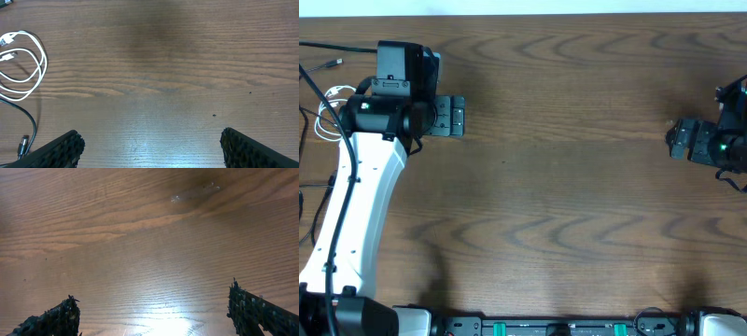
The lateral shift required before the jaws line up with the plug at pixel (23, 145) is 251mm to the left.
